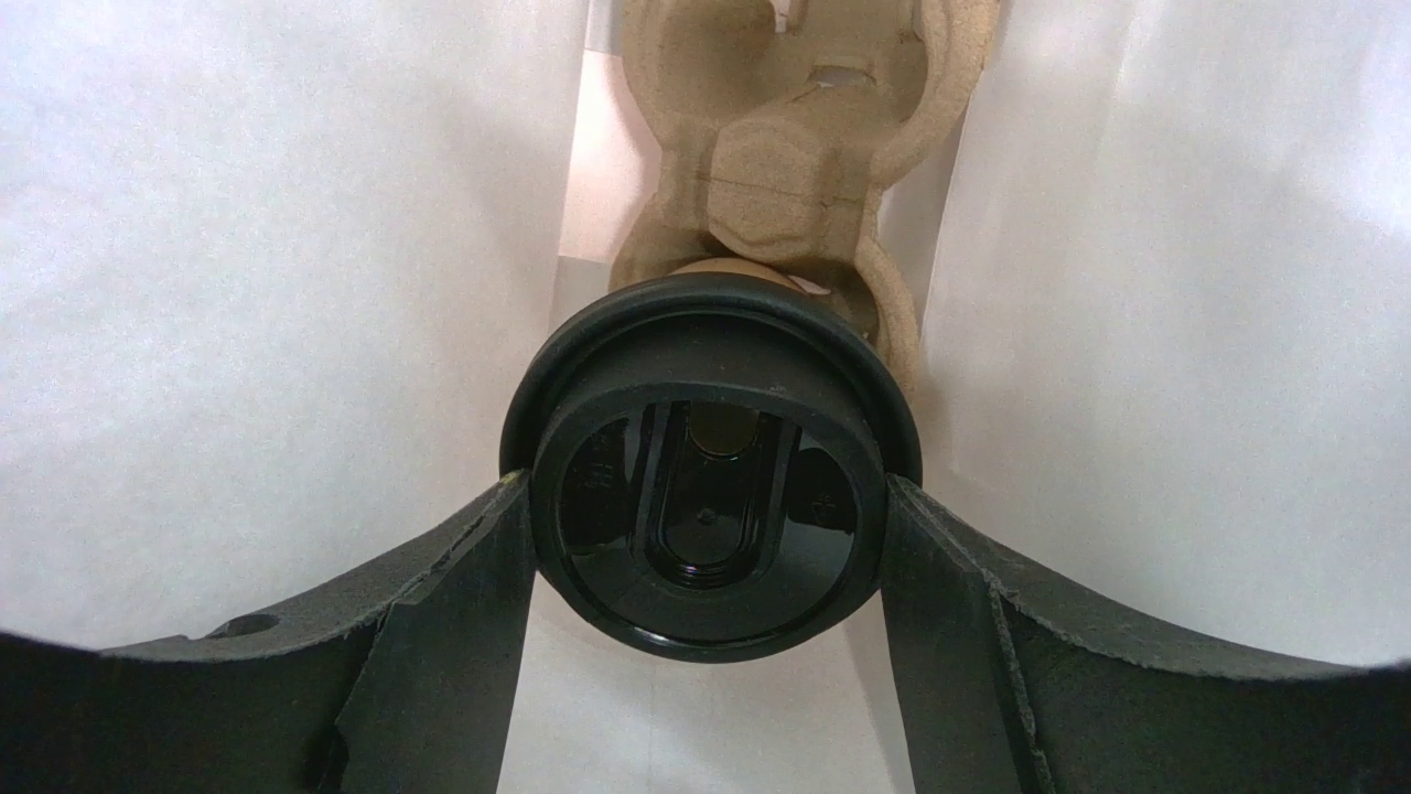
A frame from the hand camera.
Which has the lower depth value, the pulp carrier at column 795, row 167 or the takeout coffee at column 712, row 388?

The takeout coffee.

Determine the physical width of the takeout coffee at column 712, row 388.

Roughly 7.6 cm.

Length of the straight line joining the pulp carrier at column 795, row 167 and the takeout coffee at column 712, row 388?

Roughly 9.2 cm.

